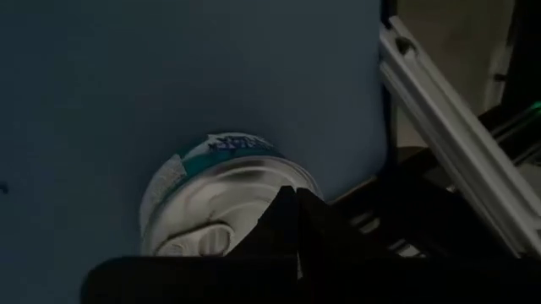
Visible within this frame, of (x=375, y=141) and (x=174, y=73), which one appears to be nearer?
(x=174, y=73)

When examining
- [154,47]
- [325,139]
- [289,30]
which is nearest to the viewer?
[154,47]

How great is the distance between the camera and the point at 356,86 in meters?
0.185

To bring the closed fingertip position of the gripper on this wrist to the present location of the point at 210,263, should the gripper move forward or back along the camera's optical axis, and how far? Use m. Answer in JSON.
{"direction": "back", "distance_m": 0.074}

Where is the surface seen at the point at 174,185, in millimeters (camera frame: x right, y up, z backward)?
(-46, -15, -129)

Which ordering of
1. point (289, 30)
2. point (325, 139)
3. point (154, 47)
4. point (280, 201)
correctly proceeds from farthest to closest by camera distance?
point (325, 139) > point (289, 30) > point (154, 47) > point (280, 201)

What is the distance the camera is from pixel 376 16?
0.171 metres

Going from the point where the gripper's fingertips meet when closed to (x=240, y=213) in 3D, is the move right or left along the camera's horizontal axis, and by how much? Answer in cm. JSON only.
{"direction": "left", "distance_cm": 2.6}

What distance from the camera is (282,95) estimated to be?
161 millimetres

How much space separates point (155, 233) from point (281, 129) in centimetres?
9.1

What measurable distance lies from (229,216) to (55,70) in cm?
9.6

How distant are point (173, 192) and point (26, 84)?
0.230ft

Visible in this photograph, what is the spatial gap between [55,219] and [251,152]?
0.321 feet

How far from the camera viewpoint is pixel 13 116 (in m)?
0.106

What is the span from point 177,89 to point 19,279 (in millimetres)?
119

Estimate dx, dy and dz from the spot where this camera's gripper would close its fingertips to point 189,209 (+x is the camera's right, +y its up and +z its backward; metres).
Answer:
(-0.049, -0.007, -0.019)

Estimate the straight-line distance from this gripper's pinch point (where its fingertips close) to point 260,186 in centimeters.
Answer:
3.5

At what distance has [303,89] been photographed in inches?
6.53

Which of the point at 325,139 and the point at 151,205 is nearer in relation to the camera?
the point at 151,205

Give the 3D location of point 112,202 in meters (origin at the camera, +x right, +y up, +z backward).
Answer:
(-0.081, -0.024, -0.138)

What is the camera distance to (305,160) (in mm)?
189

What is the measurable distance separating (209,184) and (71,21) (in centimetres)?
8.5

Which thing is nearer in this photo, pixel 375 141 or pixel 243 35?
pixel 243 35

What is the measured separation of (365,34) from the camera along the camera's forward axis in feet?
0.562

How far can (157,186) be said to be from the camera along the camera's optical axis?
0.138 metres

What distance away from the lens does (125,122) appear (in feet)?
0.414

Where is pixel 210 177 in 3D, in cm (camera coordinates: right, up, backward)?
(-2.9, -1.1, -12.9)
